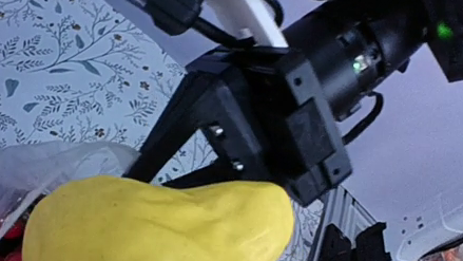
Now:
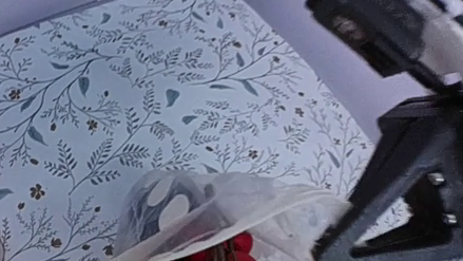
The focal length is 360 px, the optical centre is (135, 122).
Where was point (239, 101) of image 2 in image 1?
[81, 83]
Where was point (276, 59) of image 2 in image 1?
[118, 37]
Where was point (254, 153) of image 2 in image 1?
[101, 131]
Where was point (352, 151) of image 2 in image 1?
hidden
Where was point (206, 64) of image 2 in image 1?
[45, 50]
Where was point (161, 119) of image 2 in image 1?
[3, 110]
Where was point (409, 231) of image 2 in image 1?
moved
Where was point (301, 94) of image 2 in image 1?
[145, 68]
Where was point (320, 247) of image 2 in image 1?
moved
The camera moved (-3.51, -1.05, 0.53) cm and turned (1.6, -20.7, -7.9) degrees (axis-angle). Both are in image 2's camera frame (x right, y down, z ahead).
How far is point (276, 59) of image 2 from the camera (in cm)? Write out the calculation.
Match in image 1: (118, 37)
Lens distortion: too large to triangulate
Estimated depth ≈ 57.1 cm
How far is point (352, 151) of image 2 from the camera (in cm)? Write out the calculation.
Match in image 1: hidden, so can't triangulate
Estimated depth ≈ 50.1 cm
